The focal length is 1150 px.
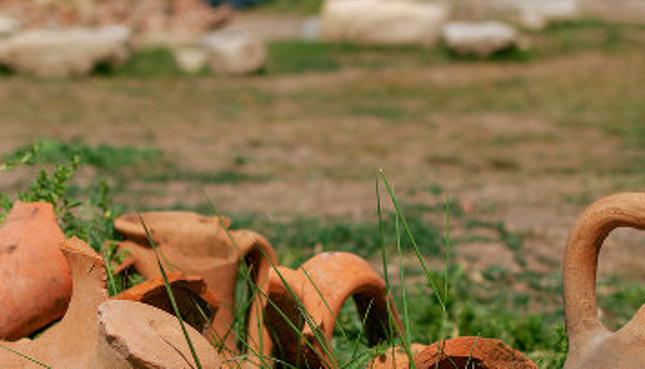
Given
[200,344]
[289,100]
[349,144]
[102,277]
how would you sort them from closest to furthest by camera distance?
[200,344] < [102,277] < [349,144] < [289,100]

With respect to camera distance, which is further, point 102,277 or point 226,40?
point 226,40

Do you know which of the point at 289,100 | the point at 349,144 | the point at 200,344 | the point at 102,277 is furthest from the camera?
the point at 289,100

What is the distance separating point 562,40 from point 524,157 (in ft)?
21.4

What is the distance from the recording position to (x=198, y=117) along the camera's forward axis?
9969 millimetres

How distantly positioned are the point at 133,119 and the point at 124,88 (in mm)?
1888

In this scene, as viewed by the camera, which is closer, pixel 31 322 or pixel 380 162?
pixel 31 322

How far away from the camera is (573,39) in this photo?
576 inches

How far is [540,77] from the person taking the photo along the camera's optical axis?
12217 millimetres

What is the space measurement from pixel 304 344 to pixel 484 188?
14.5 ft

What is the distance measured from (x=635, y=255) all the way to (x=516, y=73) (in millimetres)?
6875

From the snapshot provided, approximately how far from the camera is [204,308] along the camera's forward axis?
9.85ft

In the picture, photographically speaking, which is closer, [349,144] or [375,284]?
[375,284]

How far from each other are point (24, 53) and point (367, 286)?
9.91 metres

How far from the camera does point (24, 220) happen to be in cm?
310

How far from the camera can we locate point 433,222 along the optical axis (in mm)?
6099

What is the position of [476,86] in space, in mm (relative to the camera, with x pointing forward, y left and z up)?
(11708, -1553, 988)

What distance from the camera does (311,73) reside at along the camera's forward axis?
41.4ft

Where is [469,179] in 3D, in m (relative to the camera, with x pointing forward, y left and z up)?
(7.60, -0.96, 0.03)

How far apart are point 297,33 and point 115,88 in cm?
496

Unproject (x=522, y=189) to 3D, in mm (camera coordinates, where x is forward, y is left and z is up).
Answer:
(7199, -1237, -35)

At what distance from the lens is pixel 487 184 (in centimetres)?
738

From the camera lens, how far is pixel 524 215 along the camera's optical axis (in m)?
6.50
